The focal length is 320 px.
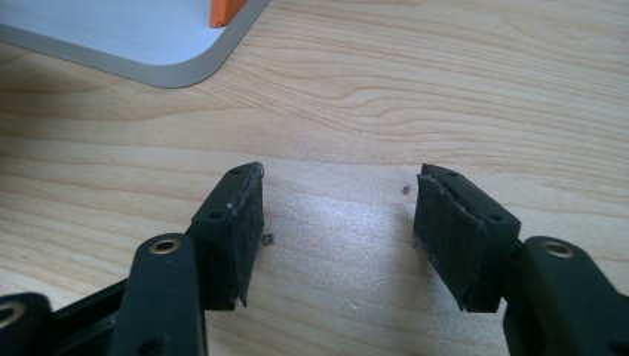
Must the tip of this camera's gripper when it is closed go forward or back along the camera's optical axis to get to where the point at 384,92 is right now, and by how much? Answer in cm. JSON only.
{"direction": "forward", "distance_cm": 2.6}

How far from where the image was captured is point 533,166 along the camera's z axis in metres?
0.121

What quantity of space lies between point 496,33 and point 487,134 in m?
0.066

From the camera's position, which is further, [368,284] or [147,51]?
[147,51]

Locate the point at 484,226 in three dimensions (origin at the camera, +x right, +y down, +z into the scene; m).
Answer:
(0.035, 0.010, 0.066)

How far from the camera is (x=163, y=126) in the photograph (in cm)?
12.8

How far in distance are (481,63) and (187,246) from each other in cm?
15.0

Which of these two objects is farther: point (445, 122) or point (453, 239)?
point (445, 122)

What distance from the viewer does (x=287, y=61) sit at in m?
0.147

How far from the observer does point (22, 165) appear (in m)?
0.119

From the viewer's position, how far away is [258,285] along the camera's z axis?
99 mm

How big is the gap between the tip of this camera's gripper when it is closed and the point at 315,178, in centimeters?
1.2

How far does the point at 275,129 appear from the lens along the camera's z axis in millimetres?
128

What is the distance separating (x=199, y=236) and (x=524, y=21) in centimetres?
18.9

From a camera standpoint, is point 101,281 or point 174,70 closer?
point 101,281

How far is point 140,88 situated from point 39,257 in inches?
2.93

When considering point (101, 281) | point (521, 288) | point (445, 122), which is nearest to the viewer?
point (521, 288)

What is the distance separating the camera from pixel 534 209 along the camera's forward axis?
0.369 feet

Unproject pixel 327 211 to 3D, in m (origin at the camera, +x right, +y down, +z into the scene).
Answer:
(0.005, 0.012, 0.111)

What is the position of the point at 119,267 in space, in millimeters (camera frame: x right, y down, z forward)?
(-61, 28, 101)

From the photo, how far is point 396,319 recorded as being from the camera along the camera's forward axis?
3.73 inches

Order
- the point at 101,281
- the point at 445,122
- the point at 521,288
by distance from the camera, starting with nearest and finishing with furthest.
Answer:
the point at 521,288 < the point at 101,281 < the point at 445,122

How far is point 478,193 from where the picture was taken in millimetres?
77

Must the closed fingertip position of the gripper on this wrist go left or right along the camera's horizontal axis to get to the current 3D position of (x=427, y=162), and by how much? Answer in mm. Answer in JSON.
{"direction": "right", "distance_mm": 34}

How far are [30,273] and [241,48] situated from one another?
118mm

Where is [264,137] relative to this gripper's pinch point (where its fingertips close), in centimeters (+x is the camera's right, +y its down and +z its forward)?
(-2.8, -2.2, 1.4)

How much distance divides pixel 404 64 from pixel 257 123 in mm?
73
